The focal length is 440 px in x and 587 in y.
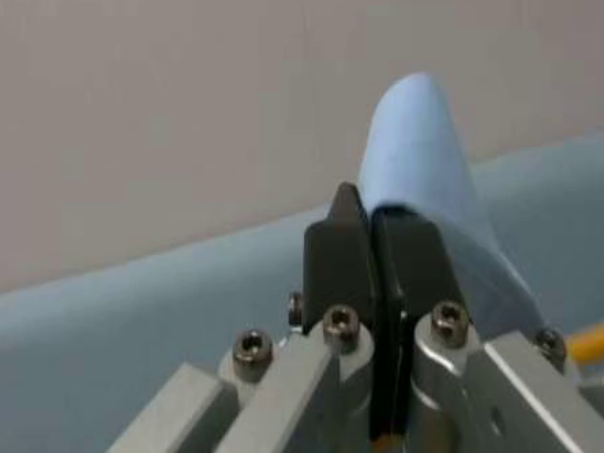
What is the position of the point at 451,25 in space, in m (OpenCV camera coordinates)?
(0.254, -0.255, 0.730)

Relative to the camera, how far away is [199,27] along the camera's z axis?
69.2cm

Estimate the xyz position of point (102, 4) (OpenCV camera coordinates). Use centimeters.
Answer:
(-30.0, -25.1, 67.1)

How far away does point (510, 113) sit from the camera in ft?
2.524

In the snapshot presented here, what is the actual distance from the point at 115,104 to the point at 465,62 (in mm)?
581

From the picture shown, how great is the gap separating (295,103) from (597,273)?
558 millimetres

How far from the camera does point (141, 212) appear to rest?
29.26 inches

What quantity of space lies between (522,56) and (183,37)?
572 millimetres

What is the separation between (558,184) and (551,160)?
3.2 cm

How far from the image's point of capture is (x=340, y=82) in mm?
735

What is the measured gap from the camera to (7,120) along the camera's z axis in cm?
69.3

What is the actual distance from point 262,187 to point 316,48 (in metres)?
0.197

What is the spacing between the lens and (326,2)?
2.310 feet

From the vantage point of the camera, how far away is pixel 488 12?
72.9 cm

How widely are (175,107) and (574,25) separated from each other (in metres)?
0.687

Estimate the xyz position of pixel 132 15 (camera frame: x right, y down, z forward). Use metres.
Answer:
(-0.257, -0.241, 0.678)

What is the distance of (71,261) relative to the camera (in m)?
0.746

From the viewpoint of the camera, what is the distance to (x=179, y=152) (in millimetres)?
729
